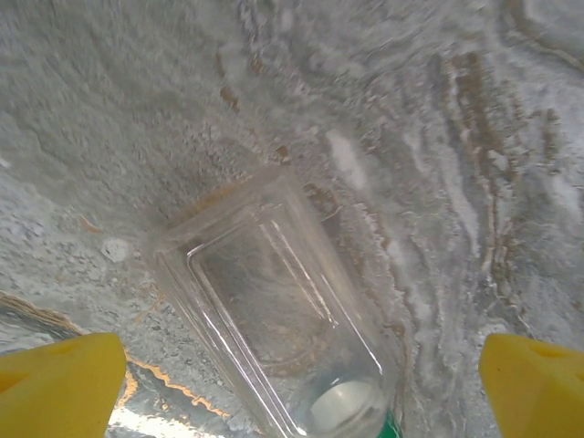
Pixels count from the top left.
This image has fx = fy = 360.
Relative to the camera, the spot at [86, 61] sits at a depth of 14.1 centimetres.
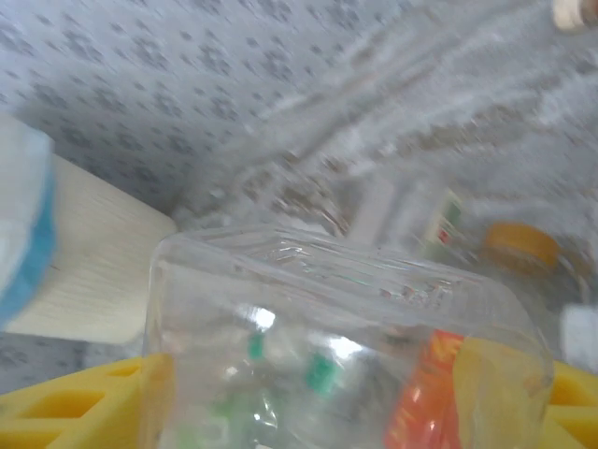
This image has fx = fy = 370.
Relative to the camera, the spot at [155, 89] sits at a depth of 54.4 centimetres.
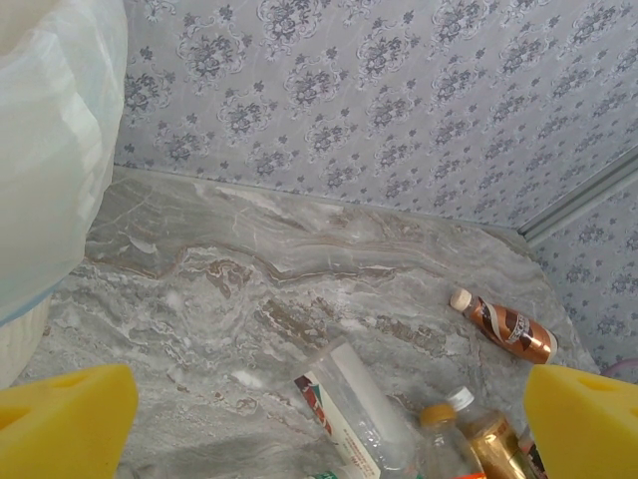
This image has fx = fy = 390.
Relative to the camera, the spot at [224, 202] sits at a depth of 50.9 centimetres.
